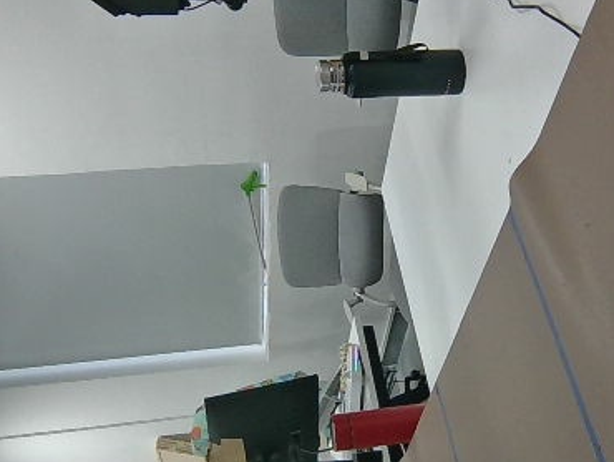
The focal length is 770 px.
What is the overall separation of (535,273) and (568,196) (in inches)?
4.18

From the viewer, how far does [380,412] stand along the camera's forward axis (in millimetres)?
1320

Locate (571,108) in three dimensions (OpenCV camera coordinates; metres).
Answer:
(0.221, -0.102, 0.629)

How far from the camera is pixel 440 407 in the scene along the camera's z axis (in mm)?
1080

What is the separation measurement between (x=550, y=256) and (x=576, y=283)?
1.97 inches

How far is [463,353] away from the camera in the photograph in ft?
3.17

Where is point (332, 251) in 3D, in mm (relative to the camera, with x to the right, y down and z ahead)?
(108, 87, 3198)

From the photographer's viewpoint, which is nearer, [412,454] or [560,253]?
[560,253]

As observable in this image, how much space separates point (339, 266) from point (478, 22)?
7.107 ft

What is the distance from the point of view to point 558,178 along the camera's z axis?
26.01 inches

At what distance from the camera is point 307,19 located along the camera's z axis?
2.65 metres

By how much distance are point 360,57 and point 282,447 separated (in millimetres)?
1431

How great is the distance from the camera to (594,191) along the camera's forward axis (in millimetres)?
600

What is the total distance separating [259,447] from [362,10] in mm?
1473

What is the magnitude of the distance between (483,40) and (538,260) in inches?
19.24

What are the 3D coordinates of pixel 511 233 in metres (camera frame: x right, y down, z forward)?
(0.211, 0.002, 0.775)

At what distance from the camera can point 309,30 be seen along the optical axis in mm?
2676

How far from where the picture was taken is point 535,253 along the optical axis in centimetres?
72.0

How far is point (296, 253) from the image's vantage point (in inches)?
123.88
